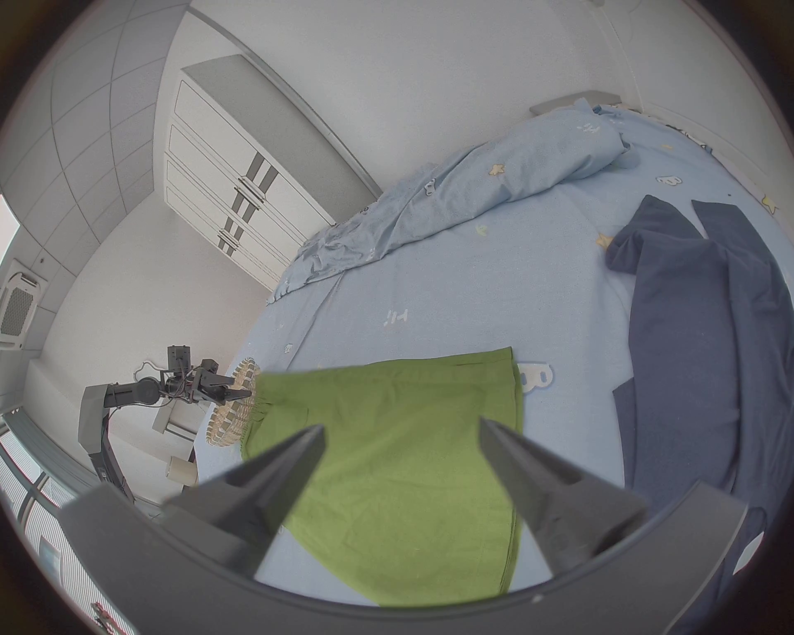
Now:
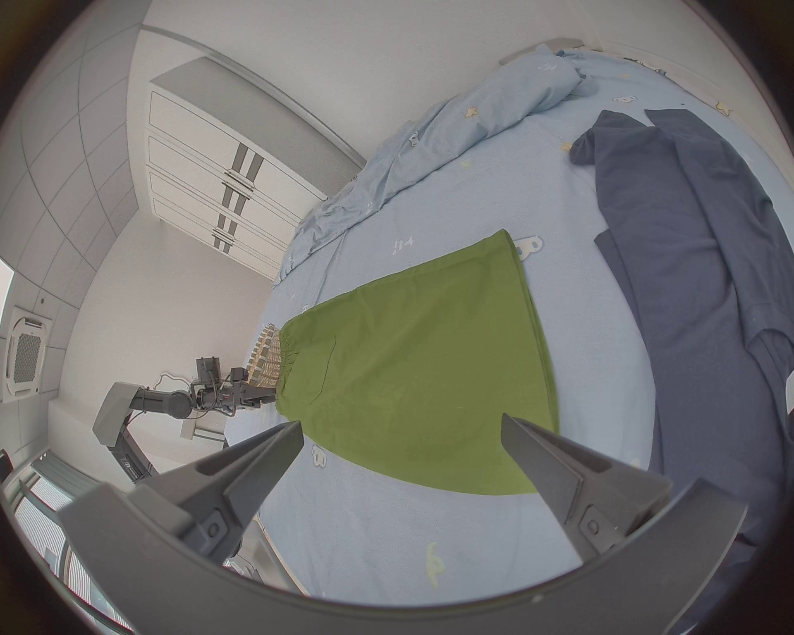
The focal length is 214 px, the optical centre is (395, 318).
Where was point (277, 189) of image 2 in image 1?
[287, 205]
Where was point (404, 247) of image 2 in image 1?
[397, 321]
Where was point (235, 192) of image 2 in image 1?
[245, 200]
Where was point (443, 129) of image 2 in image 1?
[462, 183]
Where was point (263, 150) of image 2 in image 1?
[279, 164]
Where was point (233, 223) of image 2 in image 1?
[240, 229]
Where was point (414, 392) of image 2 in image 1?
[374, 515]
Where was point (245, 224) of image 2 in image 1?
[251, 232]
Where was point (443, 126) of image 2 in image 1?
[463, 180]
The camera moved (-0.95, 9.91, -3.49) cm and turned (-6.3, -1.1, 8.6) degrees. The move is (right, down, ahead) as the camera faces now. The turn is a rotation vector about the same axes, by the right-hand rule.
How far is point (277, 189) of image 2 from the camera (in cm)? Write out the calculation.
Match in image 1: (287, 205)
Lens distortion: too large to triangulate
Estimated depth: about 117.0 cm
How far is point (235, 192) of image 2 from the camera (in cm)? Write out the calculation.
Match in image 1: (245, 200)
Lens distortion: too large to triangulate
Estimated depth: about 119.2 cm
